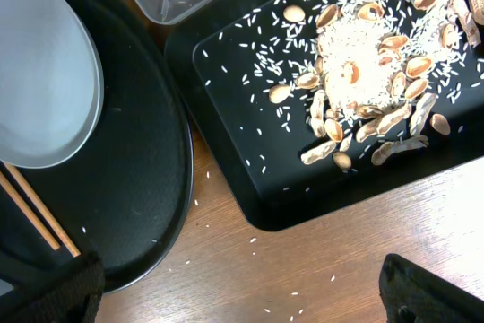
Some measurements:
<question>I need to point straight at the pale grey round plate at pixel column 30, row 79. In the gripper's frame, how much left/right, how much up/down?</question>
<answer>217 mm left, 24 mm up</answer>
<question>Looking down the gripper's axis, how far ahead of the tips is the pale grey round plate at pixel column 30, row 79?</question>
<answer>231 mm</answer>
